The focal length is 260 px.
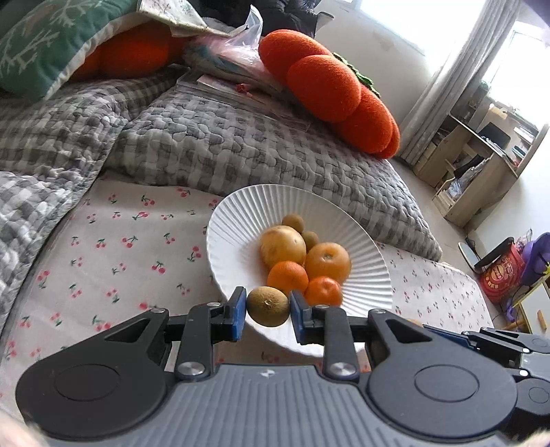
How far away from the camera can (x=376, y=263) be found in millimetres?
292

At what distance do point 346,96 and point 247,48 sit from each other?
0.930 feet

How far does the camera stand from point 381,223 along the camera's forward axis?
38.0 centimetres

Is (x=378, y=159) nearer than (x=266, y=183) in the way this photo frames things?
No

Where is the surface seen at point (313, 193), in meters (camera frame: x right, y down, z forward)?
(0.064, -0.058, 0.345)

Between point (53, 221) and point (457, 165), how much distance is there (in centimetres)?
269.0

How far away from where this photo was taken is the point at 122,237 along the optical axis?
0.768 feet

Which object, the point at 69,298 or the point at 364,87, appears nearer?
the point at 69,298

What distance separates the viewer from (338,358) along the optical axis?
0.07 meters

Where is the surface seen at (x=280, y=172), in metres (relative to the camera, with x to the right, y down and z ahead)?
(0.018, -0.083, 0.328)

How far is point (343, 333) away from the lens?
3.07 inches

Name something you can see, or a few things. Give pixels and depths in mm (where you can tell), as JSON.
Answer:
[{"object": "green pillow", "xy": [45, 45]}, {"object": "big orange pumpkin-shaped cushion", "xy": [330, 86], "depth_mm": 347}, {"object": "cherry-print cloth", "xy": [113, 254], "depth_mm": 219}, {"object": "grey checked quilt", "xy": [220, 148], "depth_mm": 302}, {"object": "white ribbed plate", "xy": [237, 220], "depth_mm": 264}, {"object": "pale yellow fruit", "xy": [283, 245], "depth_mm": 250}]

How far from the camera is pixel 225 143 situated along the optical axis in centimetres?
30.6

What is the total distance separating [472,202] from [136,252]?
221.0cm

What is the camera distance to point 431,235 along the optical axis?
42.3 centimetres

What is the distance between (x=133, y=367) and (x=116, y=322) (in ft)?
0.52

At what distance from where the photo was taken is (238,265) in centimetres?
23.7

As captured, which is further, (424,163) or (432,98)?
(424,163)
